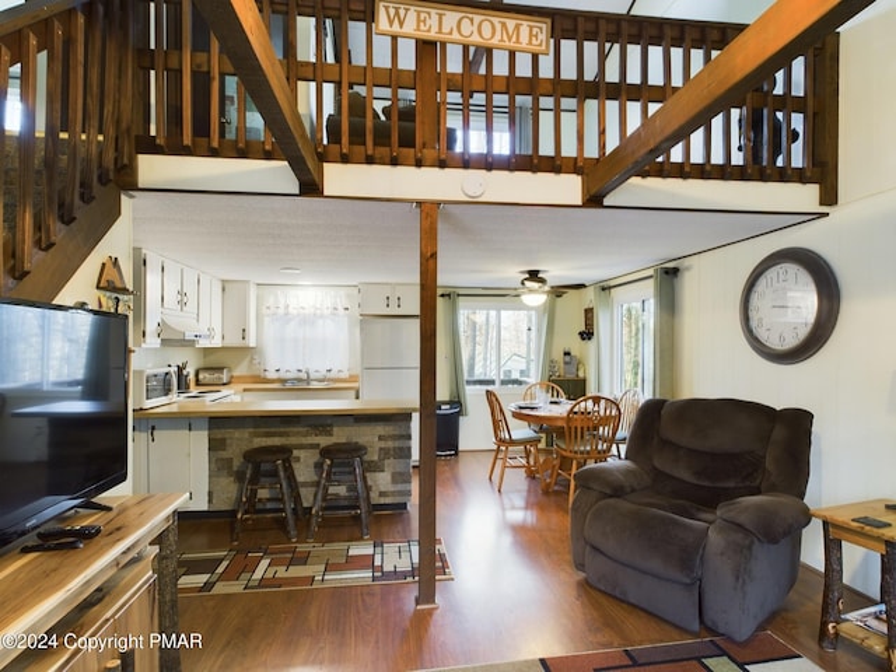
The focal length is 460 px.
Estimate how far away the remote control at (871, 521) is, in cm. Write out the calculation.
Edges: (852, 518), (891, 526)
Physical size across the view ≈ 16.6 cm
Size in pixels = √((891 - 852)² + (526 - 518)²) = 40 px
Distance from the camera = focal length · physical size / size in pixels = 460 · 16.6 / 40 = 190.9 cm
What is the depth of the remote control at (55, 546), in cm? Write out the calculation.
Edges: (21, 548), (83, 543)
Physical size across the view ≈ 16.8 cm
Size in pixels = √((83 - 21)² + (548 - 543)²) = 62 px
Distance from the camera = focal length · physical size / size in pixels = 460 · 16.8 / 62 = 124.6 cm
